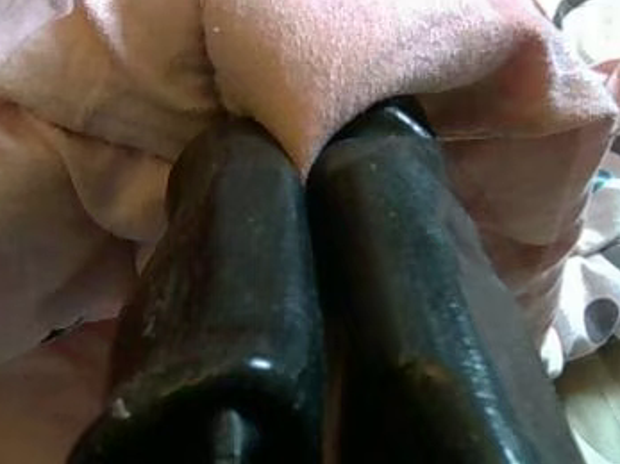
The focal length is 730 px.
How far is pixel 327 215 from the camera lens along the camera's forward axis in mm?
70

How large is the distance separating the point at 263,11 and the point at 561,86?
0.05 m

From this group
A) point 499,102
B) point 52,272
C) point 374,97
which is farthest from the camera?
point 52,272

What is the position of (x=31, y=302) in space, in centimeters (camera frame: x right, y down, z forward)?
(-5.2, 1.3, 12.9)

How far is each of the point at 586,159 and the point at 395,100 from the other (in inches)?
1.84

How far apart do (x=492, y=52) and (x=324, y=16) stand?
0.082 feet

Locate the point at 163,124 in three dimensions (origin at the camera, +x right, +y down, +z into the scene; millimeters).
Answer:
(-20, -15, 95)

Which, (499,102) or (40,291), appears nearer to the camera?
(499,102)

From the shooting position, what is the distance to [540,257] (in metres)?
0.14

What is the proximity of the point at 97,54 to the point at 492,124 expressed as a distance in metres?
0.06

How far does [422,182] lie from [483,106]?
3.9cm

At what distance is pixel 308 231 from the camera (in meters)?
0.07

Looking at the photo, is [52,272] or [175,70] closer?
[175,70]

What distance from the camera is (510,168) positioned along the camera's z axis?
0.12 metres

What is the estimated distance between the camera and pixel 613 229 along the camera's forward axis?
0.34 m

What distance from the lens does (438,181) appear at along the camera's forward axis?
0.07 m

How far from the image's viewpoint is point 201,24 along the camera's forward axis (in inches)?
3.31

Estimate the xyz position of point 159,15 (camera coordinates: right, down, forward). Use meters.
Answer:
(-0.019, -0.027, 0.086)

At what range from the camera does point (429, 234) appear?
0.07 meters

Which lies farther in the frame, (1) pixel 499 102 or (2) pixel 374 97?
(1) pixel 499 102

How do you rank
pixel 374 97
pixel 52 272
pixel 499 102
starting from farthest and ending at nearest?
pixel 52 272 > pixel 499 102 > pixel 374 97

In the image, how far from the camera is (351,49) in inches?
3.09
